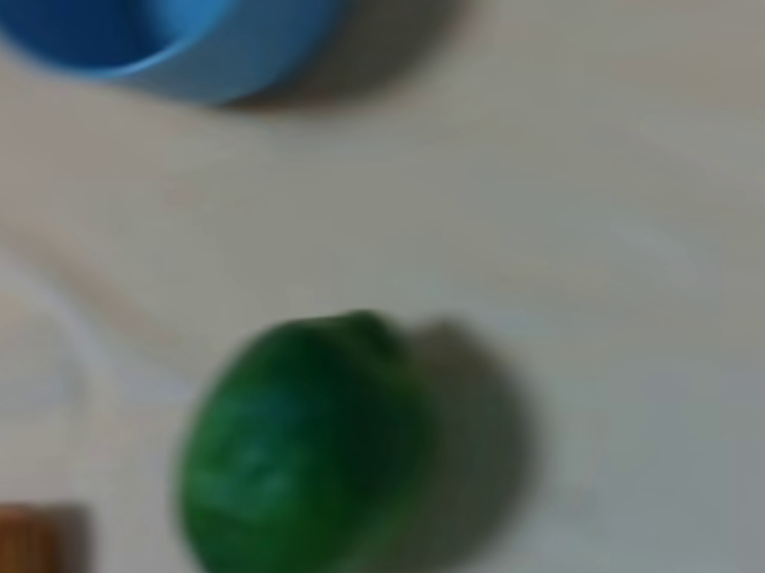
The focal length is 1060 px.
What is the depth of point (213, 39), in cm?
28.9
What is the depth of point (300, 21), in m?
0.319
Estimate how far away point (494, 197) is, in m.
0.325
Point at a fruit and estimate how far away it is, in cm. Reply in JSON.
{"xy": [311, 448], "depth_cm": 26.8}
